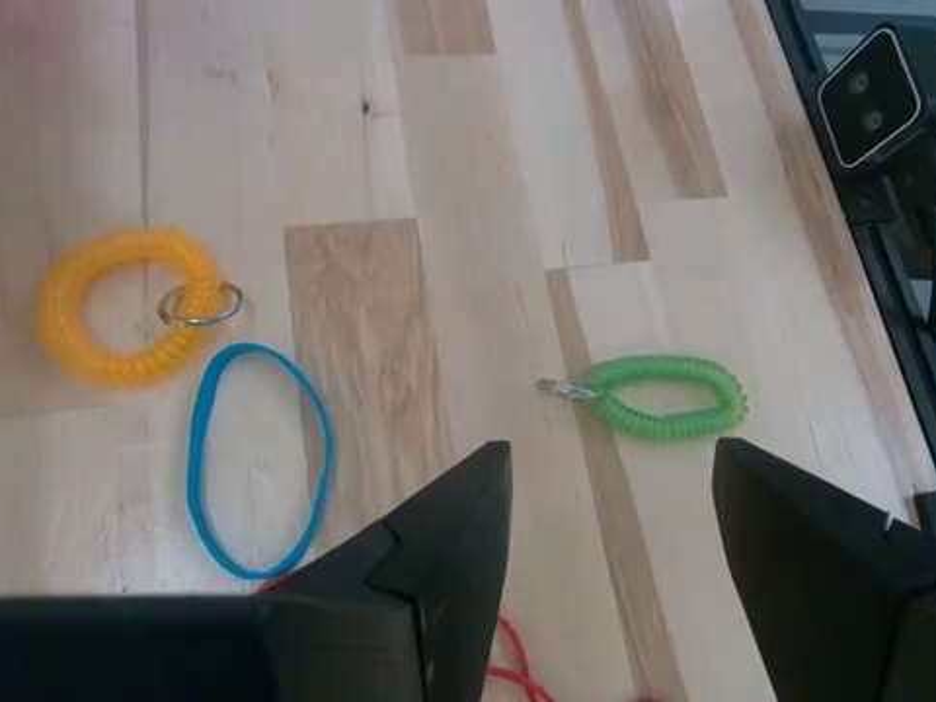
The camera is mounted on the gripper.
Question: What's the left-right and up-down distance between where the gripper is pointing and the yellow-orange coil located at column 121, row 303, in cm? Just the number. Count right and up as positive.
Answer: -15.1, +0.3

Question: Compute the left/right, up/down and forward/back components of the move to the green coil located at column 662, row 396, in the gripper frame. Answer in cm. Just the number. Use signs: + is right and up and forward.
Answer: +2.5, -3.7, +11.5

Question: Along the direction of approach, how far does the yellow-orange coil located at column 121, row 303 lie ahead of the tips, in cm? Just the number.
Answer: 9.6

